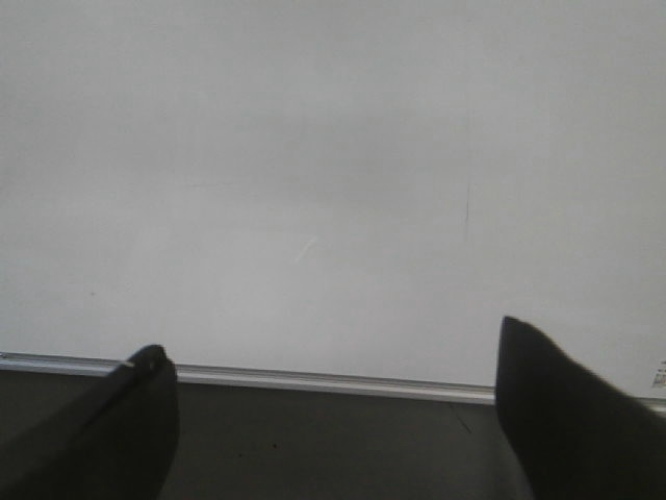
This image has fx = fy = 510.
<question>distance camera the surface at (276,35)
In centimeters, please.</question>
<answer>Around 29.0 cm</answer>
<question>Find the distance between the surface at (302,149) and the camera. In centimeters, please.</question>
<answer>Around 31.9 cm</answer>
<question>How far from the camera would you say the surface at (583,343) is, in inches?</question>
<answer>Around 14.5 in</answer>
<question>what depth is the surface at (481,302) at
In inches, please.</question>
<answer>Around 14.2 in</answer>
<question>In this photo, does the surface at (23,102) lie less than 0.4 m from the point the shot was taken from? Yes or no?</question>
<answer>Yes</answer>
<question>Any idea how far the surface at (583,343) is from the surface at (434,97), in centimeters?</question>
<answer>Around 20.9 cm</answer>
